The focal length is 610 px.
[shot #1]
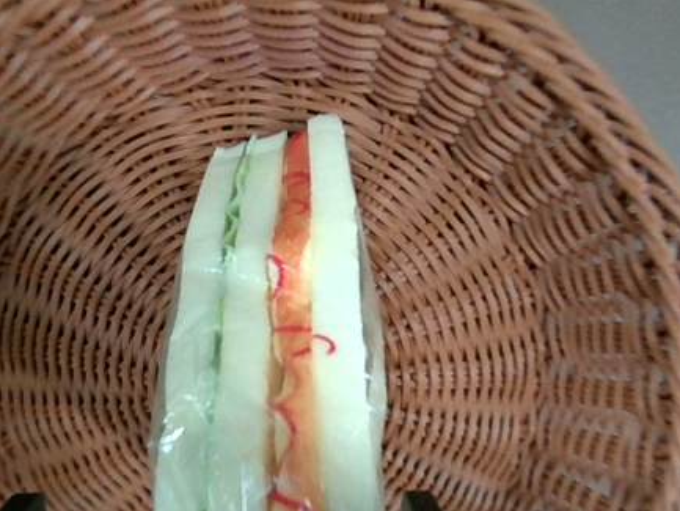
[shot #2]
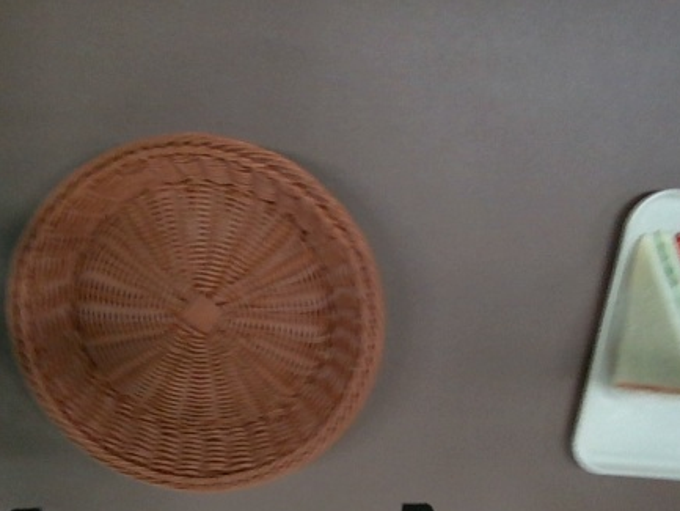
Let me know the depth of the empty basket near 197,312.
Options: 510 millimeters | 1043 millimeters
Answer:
510 millimeters
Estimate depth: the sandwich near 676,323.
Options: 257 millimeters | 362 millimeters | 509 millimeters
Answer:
509 millimeters
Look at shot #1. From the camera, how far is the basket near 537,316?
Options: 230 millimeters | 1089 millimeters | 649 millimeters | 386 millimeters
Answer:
230 millimeters
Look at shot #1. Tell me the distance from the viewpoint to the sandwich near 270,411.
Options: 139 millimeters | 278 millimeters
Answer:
139 millimeters
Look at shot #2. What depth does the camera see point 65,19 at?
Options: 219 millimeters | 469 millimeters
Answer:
469 millimeters
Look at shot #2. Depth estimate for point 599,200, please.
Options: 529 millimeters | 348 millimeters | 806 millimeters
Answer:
529 millimeters
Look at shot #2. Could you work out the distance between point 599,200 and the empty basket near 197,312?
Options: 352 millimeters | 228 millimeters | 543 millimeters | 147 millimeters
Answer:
352 millimeters
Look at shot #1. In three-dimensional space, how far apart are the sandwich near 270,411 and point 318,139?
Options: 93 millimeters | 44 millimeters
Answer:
93 millimeters
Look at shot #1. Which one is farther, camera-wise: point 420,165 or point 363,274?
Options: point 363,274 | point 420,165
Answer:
point 420,165
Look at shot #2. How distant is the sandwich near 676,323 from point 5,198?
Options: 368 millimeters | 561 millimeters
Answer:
561 millimeters
